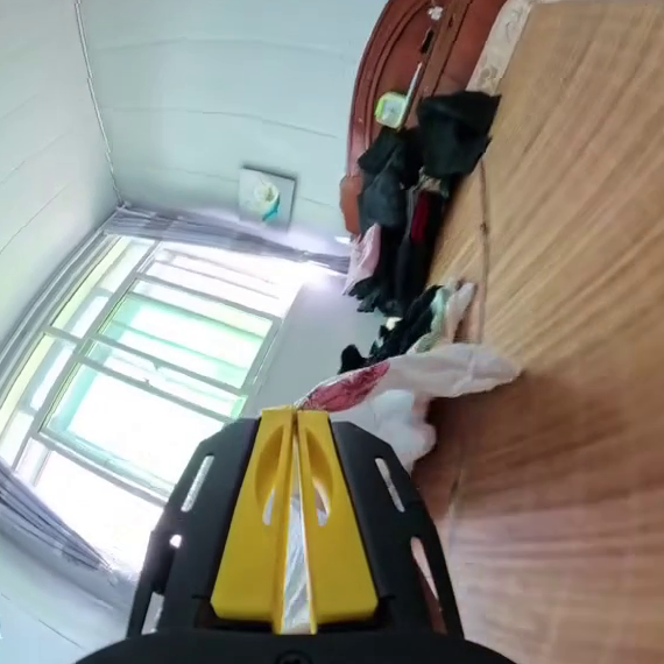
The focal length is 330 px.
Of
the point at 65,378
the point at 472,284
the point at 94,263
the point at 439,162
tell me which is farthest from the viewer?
the point at 94,263

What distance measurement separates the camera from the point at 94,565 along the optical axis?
1.207 meters

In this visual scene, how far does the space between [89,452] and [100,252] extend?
1.942m

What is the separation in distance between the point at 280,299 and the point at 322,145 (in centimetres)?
122.5

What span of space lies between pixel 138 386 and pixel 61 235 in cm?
164.5

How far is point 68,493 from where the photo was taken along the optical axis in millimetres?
1552

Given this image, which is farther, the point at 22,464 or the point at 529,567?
the point at 22,464

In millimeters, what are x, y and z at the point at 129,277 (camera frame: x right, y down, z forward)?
(-1750, -571, 2582)

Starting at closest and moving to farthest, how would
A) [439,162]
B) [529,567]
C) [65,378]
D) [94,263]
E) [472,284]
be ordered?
[529,567]
[472,284]
[439,162]
[65,378]
[94,263]

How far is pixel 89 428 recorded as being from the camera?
1872 millimetres

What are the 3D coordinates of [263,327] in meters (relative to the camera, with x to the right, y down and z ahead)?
(-0.528, -0.044, 2.531)

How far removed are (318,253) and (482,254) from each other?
2.130m

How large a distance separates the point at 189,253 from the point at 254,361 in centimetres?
129.6

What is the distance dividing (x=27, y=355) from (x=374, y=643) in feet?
10.315

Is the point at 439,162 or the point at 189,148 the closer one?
the point at 439,162

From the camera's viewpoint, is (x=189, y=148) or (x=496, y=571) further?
(x=189, y=148)

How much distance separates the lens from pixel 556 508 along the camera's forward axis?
23.1 centimetres

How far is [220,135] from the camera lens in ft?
6.985

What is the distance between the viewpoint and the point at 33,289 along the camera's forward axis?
2.123 m

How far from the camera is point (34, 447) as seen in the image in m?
1.647

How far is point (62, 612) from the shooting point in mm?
863

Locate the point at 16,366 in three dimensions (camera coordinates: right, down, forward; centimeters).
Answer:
(-252.9, 8.1, 187.8)

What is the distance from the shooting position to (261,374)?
2230 mm
